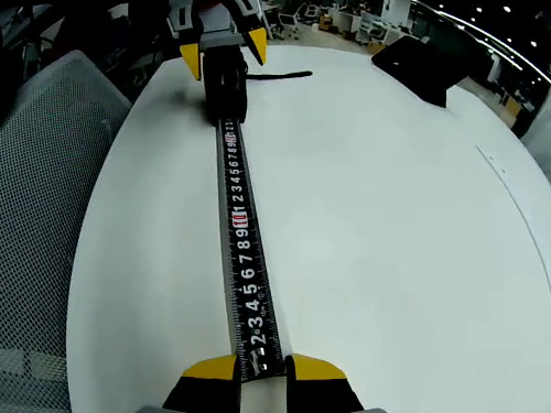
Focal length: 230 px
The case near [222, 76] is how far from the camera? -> About 0.225 m.
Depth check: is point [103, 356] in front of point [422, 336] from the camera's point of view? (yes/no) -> Yes.
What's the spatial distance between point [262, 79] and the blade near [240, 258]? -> About 0.288 m.
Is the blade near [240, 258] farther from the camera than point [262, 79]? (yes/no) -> No.
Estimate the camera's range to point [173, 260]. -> About 0.147 m.
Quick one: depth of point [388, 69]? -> About 0.432 m.
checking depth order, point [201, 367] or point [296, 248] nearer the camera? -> Point [201, 367].
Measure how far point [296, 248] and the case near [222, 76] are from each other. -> About 0.200 m.
